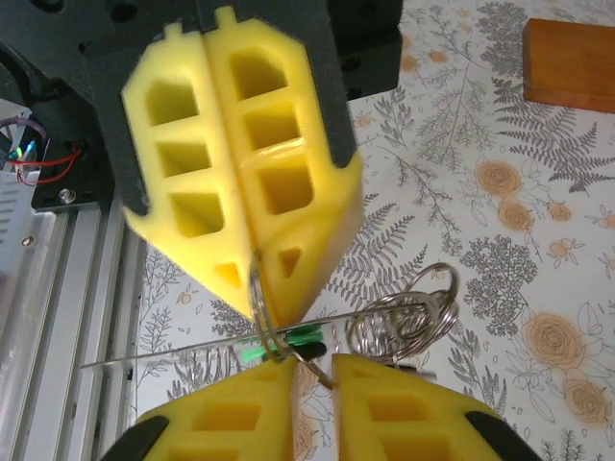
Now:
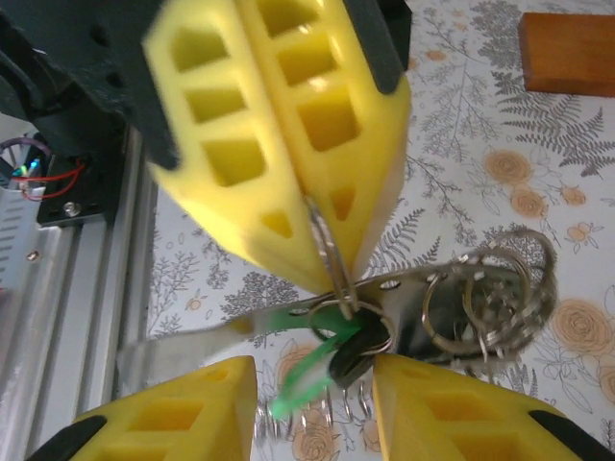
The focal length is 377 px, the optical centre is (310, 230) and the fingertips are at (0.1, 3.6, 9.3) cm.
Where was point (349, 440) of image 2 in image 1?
[326, 436]
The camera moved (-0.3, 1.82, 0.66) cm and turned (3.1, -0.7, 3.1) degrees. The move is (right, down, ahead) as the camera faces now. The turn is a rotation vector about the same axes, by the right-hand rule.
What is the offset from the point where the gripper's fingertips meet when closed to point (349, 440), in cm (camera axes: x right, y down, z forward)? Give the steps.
In image 1: (326, 436)
Lens distortion: small
With the camera's turn undone = (326, 436) rotated by (-3.1, 0.7, -3.1) degrees = (343, 462)
Disparity in y = 462 − 440 = 22 px
Pixels from centre = 462 − 230 = 232 px
Depth = (focal length × move down − pixels from centre × move ahead) ÷ disparity = (377 × 1.82 − 232 × 0.66) ÷ 22 = (686.14 − 153.12) ÷ 22 = 533.02 ÷ 22 = 24.2 cm
Right of the camera ≈ 2.5 cm
Down from the camera ≈ 13.7 cm
From the fingertips = (right, down, depth) − fingertips = (2.5, 13.7, 24.2) − (0.1, 3.6, 9.3) = (2.4, 10.1, 14.9) cm
Between the fingers? no
